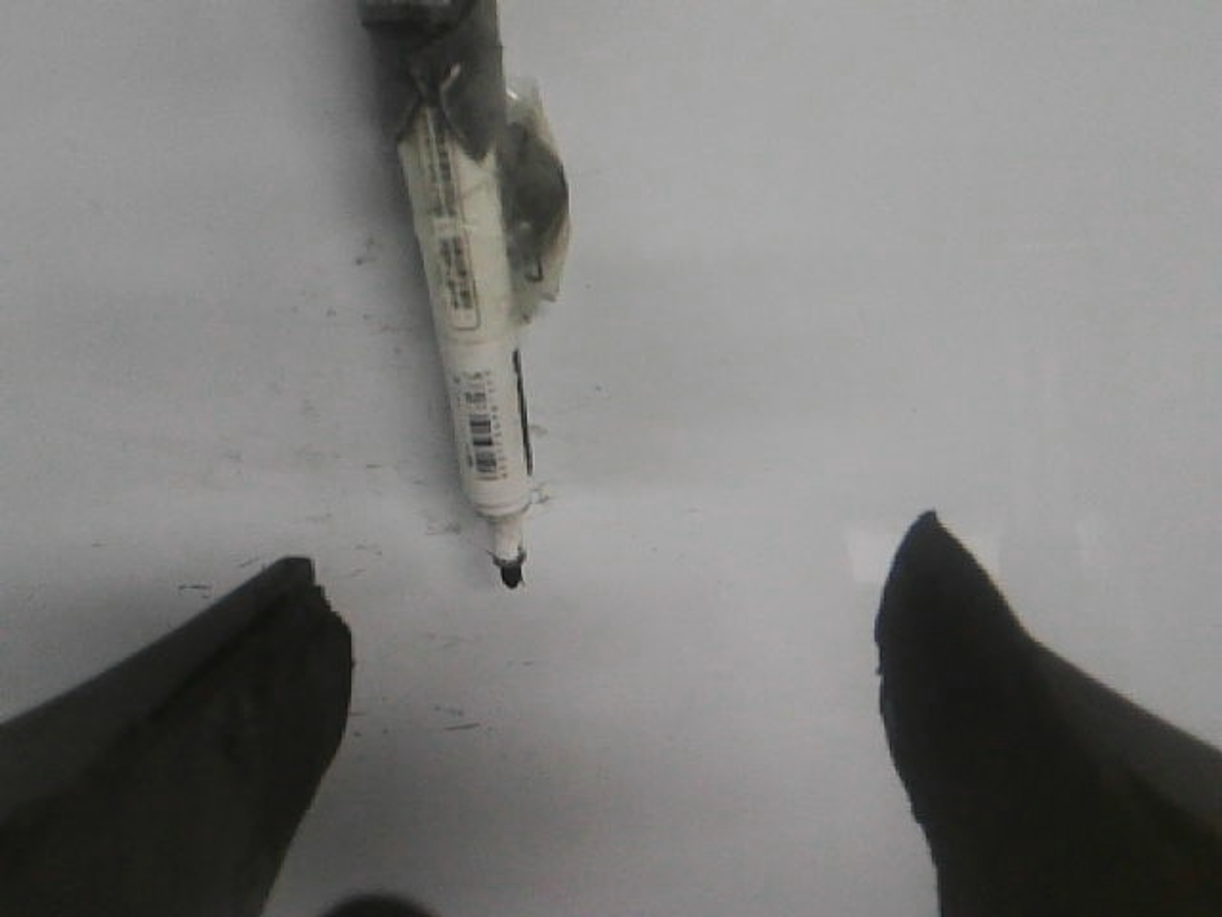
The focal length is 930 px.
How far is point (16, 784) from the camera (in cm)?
6.7
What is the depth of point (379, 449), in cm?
20.9
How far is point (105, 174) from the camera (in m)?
0.179
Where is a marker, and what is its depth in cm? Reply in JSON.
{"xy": [478, 148], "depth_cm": 15.6}
